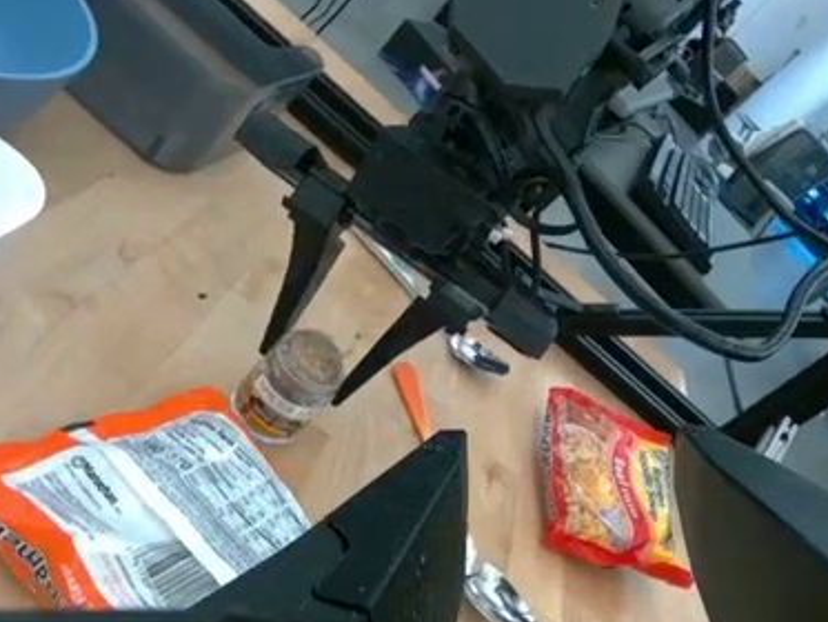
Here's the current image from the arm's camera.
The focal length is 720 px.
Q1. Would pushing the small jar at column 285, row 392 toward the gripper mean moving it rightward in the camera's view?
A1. yes

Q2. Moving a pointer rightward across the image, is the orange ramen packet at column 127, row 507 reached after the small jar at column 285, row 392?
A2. no

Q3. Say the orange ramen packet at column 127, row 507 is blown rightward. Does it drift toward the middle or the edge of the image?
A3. the middle

